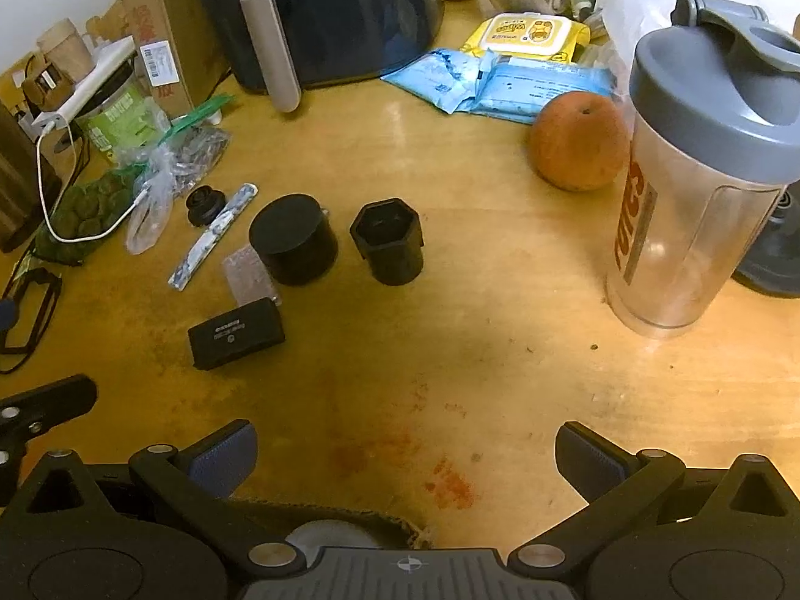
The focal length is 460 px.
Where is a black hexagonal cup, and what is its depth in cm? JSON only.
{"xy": [387, 249], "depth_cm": 28.5}
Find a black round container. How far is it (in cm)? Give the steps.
Location: (294, 247)
Edges: (261, 260), (329, 219)
Apparent span = sqrt((329 - 261)^2 + (260 - 219)^2) = 79 px
Real span ≈ 5.6 cm
Distance from the camera = focal length * real span / apparent span = 460 * 5.6 / 79 = 32.6 cm
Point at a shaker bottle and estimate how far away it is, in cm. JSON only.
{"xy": [714, 164], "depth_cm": 13.8}
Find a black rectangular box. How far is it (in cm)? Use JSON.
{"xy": [237, 332], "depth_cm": 30.5}
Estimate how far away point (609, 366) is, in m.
0.27
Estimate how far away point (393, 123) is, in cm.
42.2
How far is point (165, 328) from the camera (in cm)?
34.5
